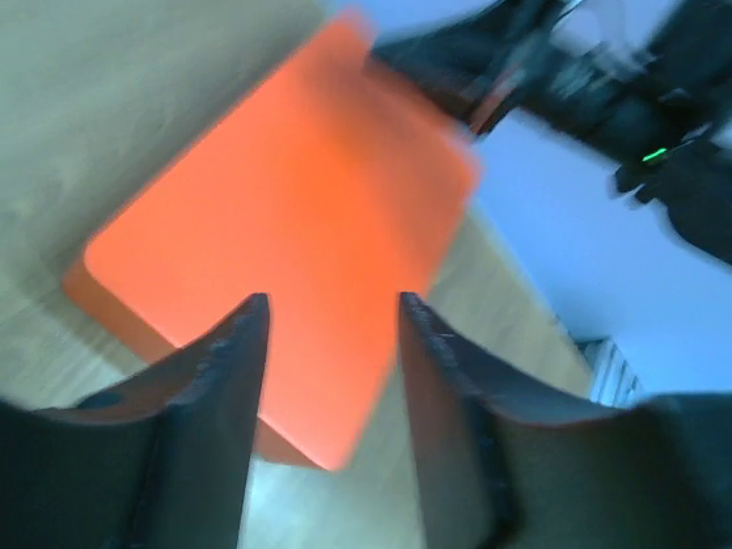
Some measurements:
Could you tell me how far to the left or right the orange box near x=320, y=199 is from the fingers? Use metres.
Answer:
left 0.010
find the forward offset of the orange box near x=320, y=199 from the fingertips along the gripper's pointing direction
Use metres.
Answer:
0.174
